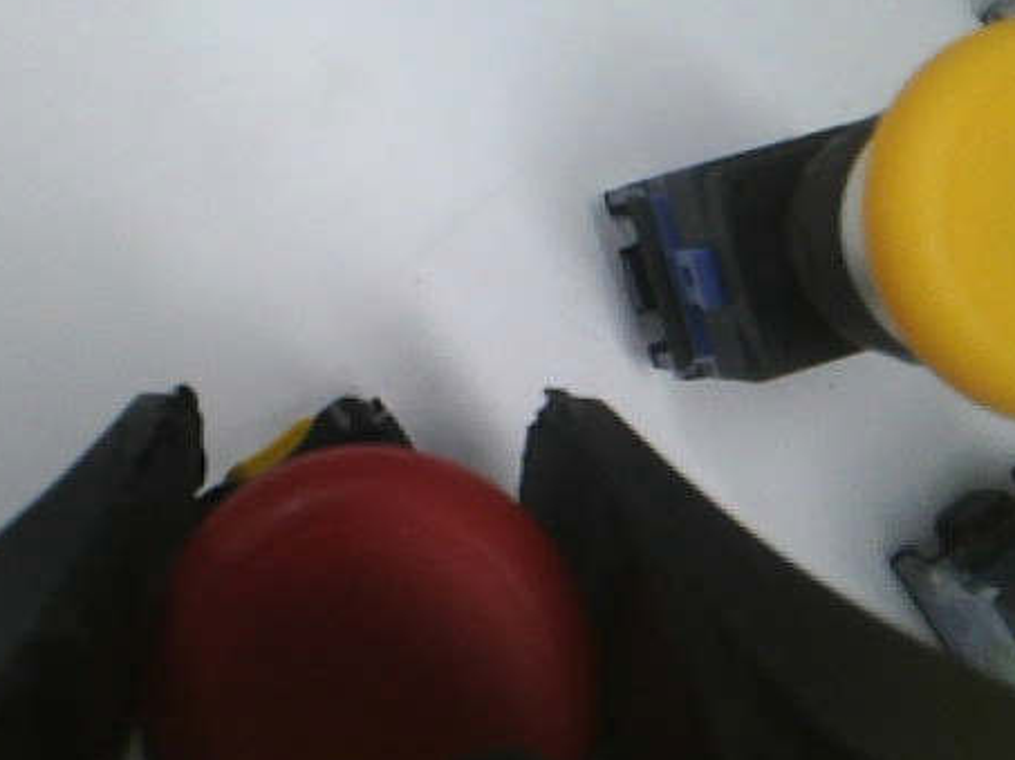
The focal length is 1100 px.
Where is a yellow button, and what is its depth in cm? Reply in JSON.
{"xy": [973, 173], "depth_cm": 9.9}
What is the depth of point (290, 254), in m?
0.17
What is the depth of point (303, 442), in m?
0.15
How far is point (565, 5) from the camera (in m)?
0.17
